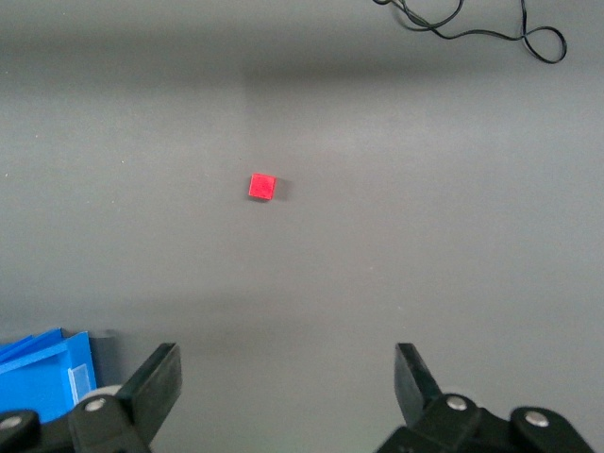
Looking at this photo, what's the depth of the point at [243, 241]?
(A) 62 cm
(B) 129 cm
(A)
Camera distance of the point at [92, 96]?
(A) 33 cm
(B) 109 cm
(C) 60 cm
(D) 198 cm
(C)
Let me check the distance from the point at [203, 327] to the point at [243, 241].
(A) 4 cm
(B) 9 cm
(C) 2 cm
(D) 17 cm
(D)
what's the real distance the point at [321, 273] to the point at [97, 111]
(A) 46 cm
(B) 76 cm
(A)
Could you estimate how far the point at [321, 273] is from the camera?
(A) 111 cm
(B) 63 cm
(B)
Let me know the depth of the point at [153, 340].
(A) 65 cm
(B) 560 cm
(C) 133 cm
(D) 273 cm
(A)
Range to the point at [203, 327]?
(A) 90 cm
(B) 64 cm
(B)
Depth of the point at [471, 271] from the viewer?
(A) 100 cm
(B) 25 cm
(C) 63 cm
(D) 40 cm
(C)
